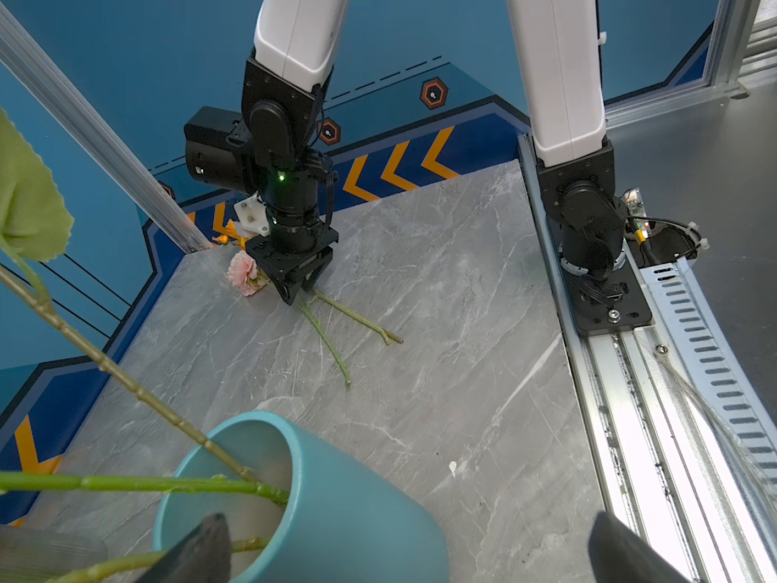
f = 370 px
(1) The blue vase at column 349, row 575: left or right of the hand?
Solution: Left, judging by the image.
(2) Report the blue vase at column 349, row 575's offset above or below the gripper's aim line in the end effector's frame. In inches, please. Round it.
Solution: Shift 4 inches down.
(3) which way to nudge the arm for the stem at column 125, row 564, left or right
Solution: Easy: left.
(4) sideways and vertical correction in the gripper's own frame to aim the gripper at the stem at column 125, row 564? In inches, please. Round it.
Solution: Go 4 inches left and 2 inches down.
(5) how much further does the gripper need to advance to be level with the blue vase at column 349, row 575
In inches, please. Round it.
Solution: The blue vase at column 349, row 575 is 2 inches ahead.
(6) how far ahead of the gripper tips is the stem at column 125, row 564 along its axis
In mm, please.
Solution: Approximately 23 millimetres.
